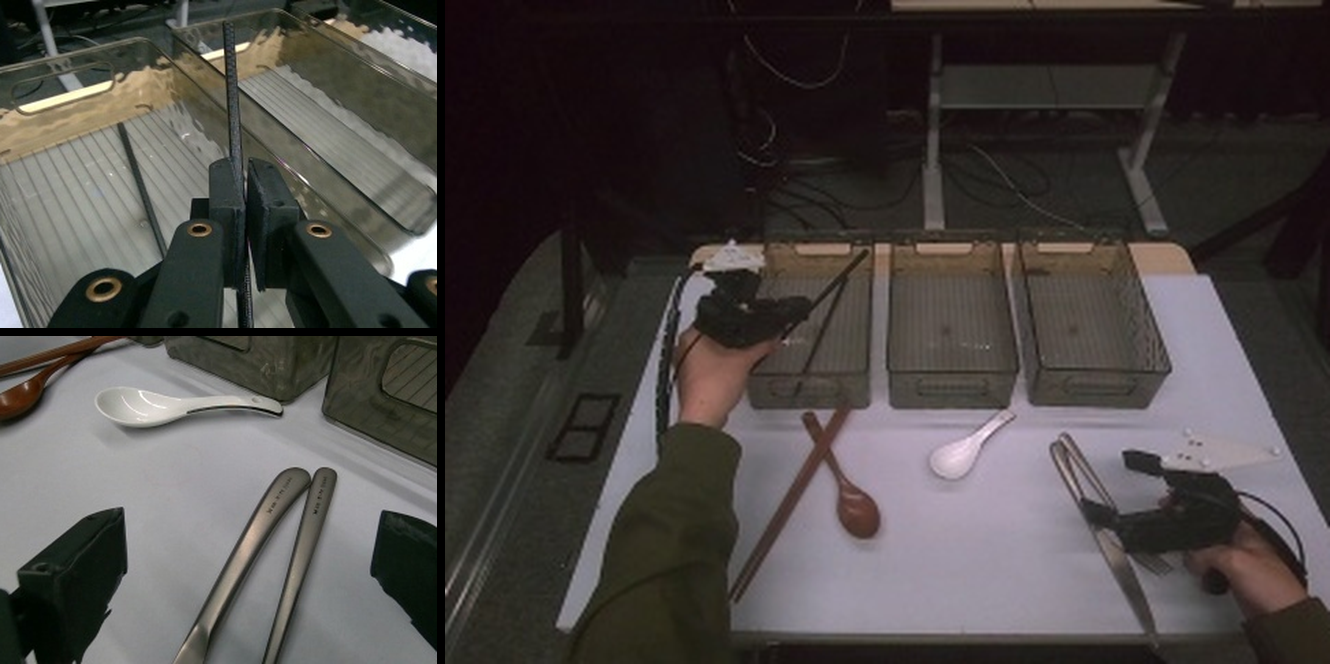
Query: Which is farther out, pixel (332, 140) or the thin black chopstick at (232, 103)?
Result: pixel (332, 140)
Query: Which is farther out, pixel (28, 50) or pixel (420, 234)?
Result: pixel (28, 50)
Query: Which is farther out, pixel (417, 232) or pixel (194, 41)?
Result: pixel (194, 41)
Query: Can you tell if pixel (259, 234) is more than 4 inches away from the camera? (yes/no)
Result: no
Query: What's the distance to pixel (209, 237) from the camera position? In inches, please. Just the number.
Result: 2.7
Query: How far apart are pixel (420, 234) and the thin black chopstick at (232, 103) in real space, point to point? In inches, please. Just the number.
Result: 5.2
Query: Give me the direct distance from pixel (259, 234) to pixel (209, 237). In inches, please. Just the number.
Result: 0.7
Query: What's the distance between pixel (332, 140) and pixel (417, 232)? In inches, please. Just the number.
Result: 6.6
